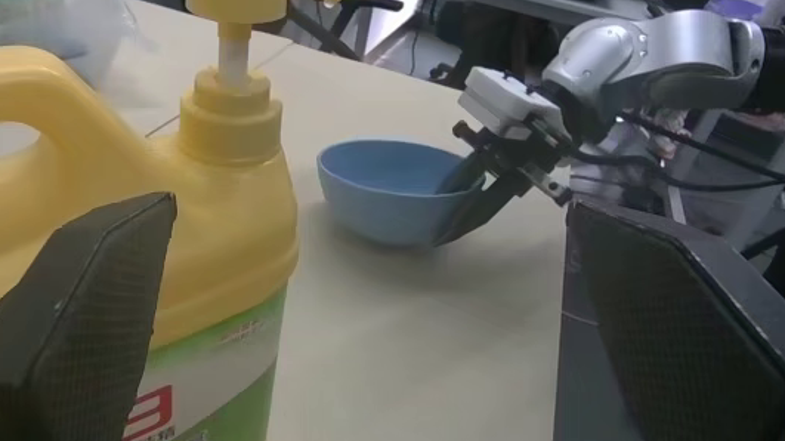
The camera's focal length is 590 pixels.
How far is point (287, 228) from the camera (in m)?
0.174
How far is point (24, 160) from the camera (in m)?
0.144
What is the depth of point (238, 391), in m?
0.190
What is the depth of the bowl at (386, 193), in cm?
40.7
